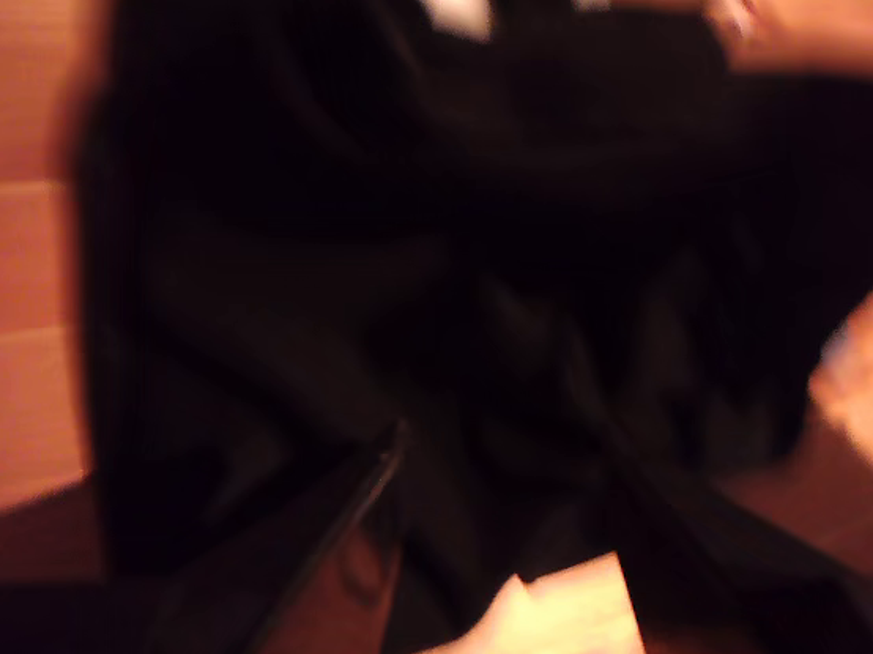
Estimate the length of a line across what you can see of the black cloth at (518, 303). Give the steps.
Real span: about 28.9 cm
Endpoints: (82, 230), (817, 354)
Apparent span = sqrt((817 - 82)^2 + (354 - 230)^2) = 745 px
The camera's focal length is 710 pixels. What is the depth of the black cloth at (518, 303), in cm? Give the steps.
Depth = focal length * real span / apparent span = 710 * 28.9 / 745 = 27.5 cm
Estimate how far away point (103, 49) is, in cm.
24.6
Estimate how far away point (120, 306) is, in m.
0.23
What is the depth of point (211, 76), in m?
0.25
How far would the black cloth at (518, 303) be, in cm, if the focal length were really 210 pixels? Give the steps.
Depth = focal length * real span / apparent span = 210 * 28.9 / 745 = 8.1 cm
